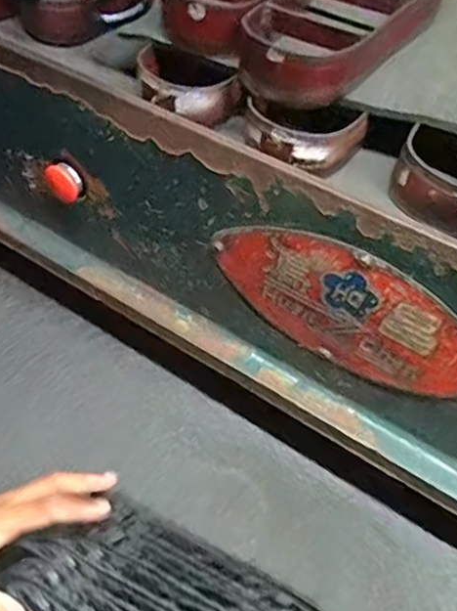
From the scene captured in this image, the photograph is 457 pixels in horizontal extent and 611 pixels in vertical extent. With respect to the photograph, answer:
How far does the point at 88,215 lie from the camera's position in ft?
1.779

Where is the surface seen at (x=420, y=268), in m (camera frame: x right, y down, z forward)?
(0.128, -0.025, 0.375)

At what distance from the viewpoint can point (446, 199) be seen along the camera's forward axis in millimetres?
365

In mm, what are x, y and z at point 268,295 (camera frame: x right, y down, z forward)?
(34, -8, 476)

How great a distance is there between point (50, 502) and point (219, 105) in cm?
33.8

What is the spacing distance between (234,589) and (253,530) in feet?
0.402

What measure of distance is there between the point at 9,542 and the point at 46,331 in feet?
0.917

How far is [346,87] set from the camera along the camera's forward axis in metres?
0.395

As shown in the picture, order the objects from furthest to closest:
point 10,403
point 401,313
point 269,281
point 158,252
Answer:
point 10,403, point 158,252, point 269,281, point 401,313

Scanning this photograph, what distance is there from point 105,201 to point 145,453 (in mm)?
259

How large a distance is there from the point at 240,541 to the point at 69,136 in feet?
1.346

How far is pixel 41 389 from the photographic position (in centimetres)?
59.5

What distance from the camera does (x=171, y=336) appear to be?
566 millimetres

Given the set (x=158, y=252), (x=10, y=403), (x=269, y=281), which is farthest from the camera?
(x=10, y=403)

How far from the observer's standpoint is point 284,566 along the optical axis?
0.522 metres

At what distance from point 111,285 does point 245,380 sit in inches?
6.79

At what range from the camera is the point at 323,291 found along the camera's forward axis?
435 millimetres

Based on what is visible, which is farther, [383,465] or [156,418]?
[156,418]

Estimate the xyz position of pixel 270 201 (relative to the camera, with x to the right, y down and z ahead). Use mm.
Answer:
(30, -76, 405)

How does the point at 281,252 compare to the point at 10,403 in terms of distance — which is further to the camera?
the point at 10,403

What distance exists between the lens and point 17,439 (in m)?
0.560

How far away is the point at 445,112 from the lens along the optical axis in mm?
392

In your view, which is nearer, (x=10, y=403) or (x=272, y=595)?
(x=272, y=595)
